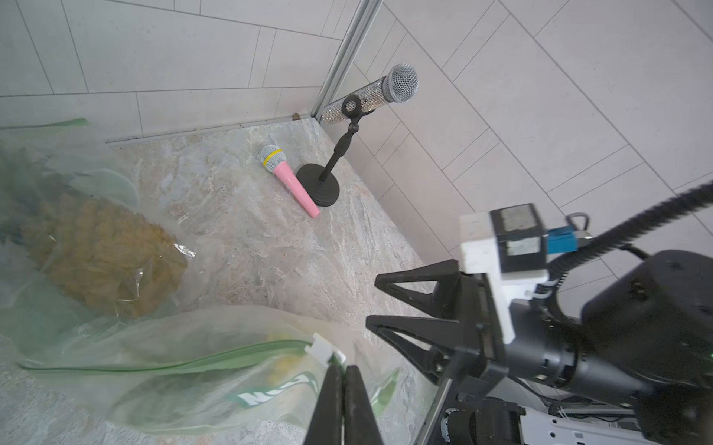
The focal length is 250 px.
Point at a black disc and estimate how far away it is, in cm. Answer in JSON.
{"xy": [323, 192], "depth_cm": 59.0}
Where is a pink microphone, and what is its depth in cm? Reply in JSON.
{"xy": [273, 158], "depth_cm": 52.8}
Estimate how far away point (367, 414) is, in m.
0.068
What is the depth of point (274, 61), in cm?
52.3
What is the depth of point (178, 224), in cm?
41.0
